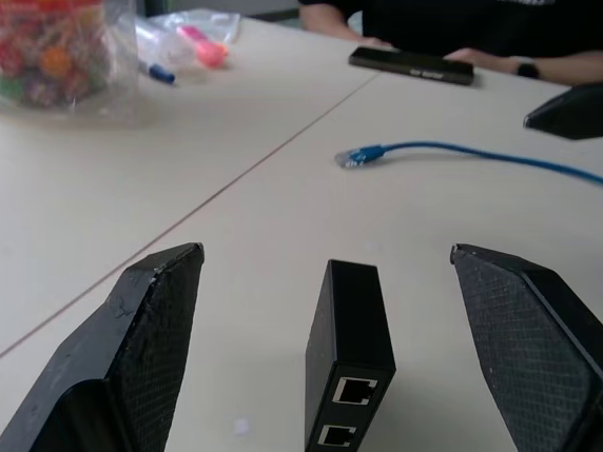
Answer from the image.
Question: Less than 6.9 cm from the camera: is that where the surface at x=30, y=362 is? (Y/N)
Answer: N

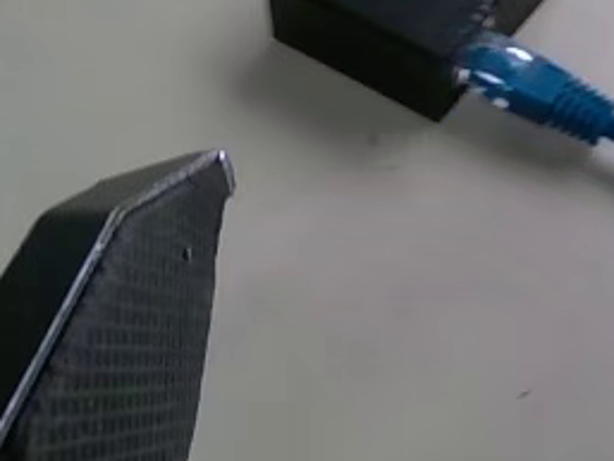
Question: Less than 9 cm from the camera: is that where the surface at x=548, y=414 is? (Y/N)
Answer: N

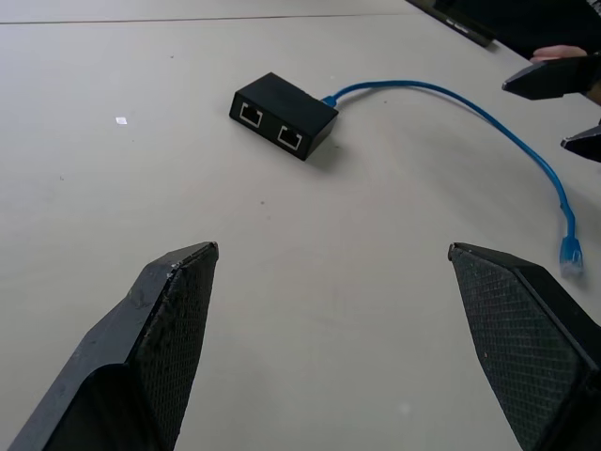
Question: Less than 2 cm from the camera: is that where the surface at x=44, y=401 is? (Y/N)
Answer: N

